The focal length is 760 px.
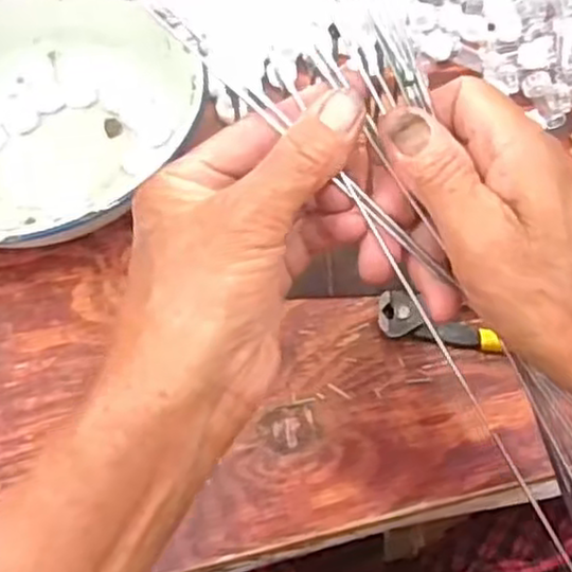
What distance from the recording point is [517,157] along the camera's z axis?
25.8 centimetres

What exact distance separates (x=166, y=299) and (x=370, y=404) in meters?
0.223

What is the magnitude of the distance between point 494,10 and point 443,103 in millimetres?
342

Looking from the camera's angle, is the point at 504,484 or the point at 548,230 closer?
the point at 548,230

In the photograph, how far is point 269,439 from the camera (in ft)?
1.465

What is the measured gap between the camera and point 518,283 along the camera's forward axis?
0.252 metres

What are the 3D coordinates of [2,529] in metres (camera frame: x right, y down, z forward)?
(-0.085, 0.073, 0.267)

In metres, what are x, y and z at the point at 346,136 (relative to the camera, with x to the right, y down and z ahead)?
(0.023, -0.056, 0.280)

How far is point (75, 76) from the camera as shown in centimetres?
57.1

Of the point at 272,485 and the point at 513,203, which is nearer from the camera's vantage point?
the point at 513,203

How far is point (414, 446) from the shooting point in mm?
438

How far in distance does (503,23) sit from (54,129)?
0.346 metres

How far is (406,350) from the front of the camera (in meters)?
0.464

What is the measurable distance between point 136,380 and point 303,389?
0.208 metres

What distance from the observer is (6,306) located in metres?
0.505

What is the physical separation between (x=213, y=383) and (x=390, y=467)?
0.651 ft

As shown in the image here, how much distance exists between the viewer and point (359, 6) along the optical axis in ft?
1.865

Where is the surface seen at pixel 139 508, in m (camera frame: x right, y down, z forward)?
(-0.045, 0.070, 0.272)

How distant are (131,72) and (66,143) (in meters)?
0.067

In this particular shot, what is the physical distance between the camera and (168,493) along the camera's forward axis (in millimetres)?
276
